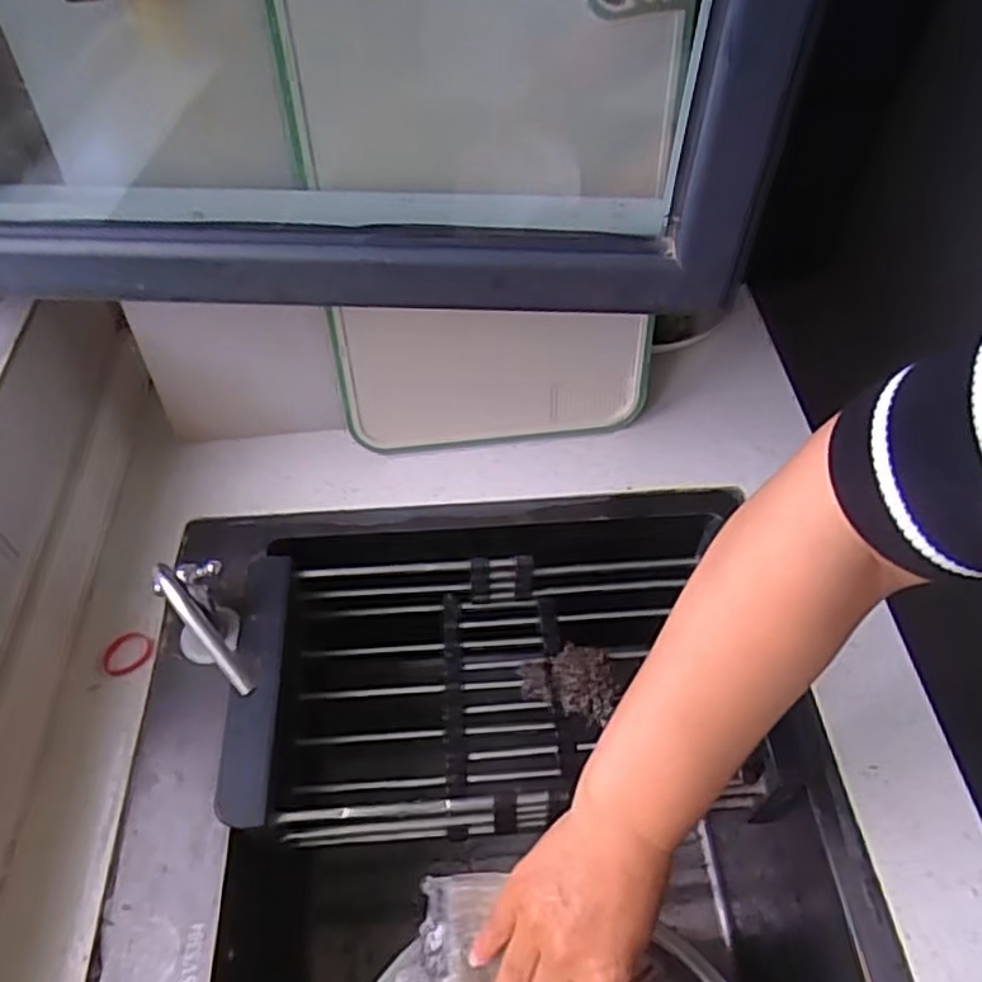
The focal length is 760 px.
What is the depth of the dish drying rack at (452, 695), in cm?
56.1
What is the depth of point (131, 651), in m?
0.529
